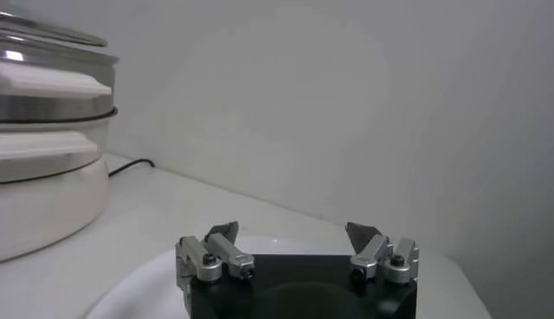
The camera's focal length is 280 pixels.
Point to the steamer.
43,174
Tell me the distance from the camera to the spot at 238,31. Reply in plain English.
Depth: 0.519 m.
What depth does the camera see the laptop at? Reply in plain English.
I can't find the laptop in this picture.
